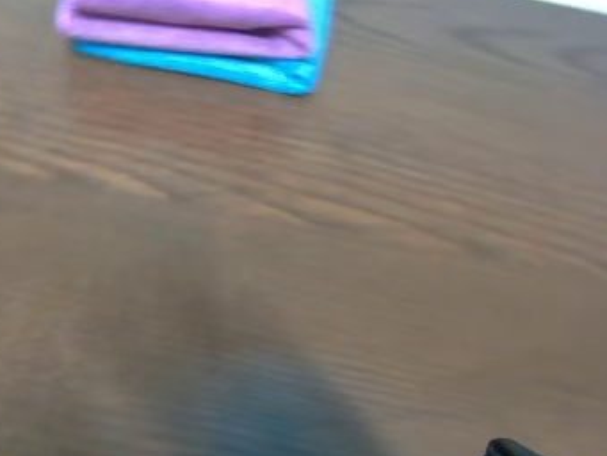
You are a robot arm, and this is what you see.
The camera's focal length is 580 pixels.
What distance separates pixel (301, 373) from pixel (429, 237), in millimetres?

That's roughly 118 millimetres.

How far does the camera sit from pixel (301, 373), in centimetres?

Approximately 24.5 centimetres.

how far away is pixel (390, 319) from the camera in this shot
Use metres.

The depth is 0.278 metres.

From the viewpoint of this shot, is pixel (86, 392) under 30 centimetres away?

yes

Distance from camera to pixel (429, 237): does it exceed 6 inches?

yes

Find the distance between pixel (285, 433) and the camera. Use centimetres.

Maybe 22.5 centimetres.

